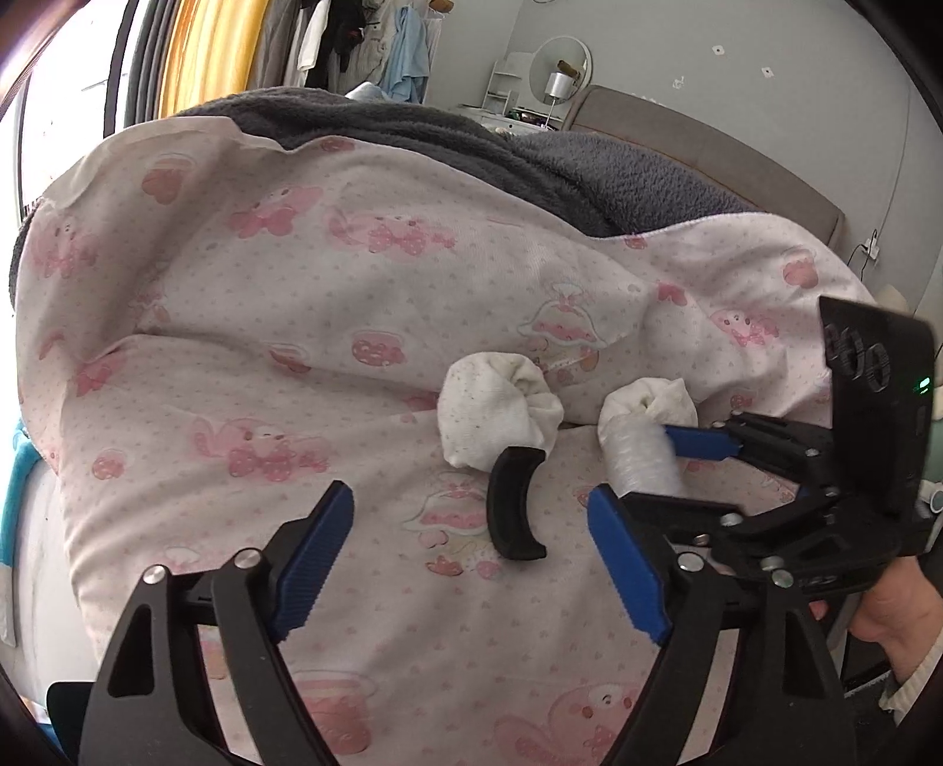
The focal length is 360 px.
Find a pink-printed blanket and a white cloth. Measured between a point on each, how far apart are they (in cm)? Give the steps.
Pink-printed blanket: at (243, 323), depth ≈ 18.0 cm
White cloth: at (495, 400), depth ≈ 16.5 cm
Gap across the image ≈ 15.1 cm
Depth gap = 18.0 - 16.5 = 1.5 cm
Straight-line distance = √(gap across the image² + depth gap²) = √(15.1² + 1.5²) = 15.2 cm
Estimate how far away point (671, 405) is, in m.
0.196
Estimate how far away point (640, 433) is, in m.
0.166
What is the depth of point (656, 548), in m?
0.078
